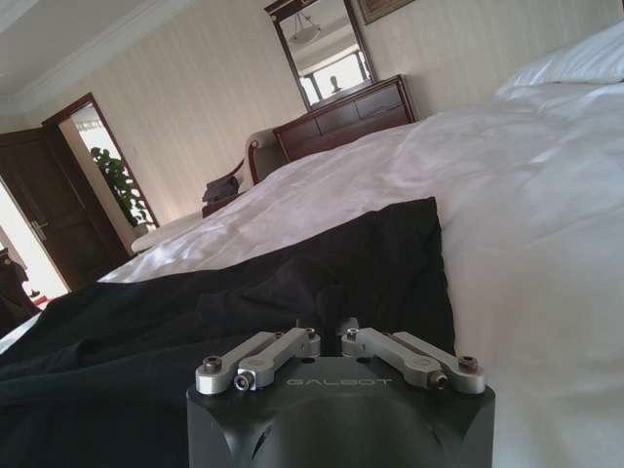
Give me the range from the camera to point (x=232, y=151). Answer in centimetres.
402.5 centimetres
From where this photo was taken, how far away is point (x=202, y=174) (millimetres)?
4230 millimetres
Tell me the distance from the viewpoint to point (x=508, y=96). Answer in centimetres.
101.5 centimetres
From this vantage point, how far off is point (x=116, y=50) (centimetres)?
399.5 centimetres
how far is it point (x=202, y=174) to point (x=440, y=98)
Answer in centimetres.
255.2 centimetres
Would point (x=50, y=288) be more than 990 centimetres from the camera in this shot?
no
